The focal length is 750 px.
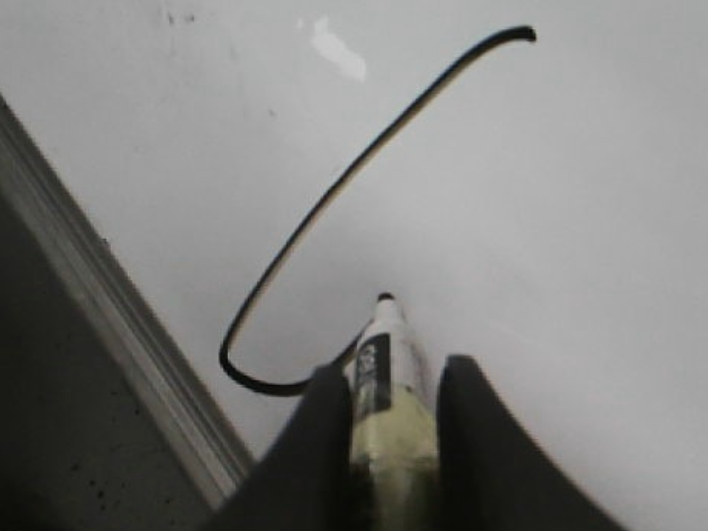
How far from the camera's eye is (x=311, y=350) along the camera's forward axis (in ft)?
0.67

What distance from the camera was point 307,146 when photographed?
0.671ft

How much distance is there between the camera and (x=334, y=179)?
200 millimetres

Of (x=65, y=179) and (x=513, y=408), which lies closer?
(x=513, y=408)

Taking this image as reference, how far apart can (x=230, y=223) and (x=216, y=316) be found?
2.6cm

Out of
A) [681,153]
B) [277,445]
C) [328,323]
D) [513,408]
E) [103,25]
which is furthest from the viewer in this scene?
[103,25]

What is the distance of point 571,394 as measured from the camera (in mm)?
174

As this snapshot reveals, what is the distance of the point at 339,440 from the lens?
9.1 cm

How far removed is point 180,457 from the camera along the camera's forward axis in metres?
0.21

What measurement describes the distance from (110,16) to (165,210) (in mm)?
64

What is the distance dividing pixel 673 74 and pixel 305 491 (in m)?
0.13

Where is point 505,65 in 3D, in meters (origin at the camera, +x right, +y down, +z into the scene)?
(0.037, -0.049, 0.179)

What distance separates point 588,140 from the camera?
170 millimetres

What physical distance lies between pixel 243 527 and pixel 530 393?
0.12 metres

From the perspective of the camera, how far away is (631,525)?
0.556ft

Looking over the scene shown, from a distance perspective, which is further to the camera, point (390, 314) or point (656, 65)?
point (390, 314)

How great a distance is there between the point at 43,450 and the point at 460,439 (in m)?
1.10

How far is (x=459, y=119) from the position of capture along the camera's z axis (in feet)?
0.60

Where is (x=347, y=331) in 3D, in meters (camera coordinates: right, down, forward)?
(-0.002, 0.017, 0.200)

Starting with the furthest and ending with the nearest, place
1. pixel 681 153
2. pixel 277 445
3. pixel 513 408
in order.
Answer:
pixel 513 408, pixel 681 153, pixel 277 445

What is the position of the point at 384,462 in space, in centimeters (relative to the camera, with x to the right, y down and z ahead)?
(0.4, 2.5, 9.8)

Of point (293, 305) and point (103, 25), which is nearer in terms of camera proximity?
point (293, 305)

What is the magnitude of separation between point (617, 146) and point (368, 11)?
7.5 cm
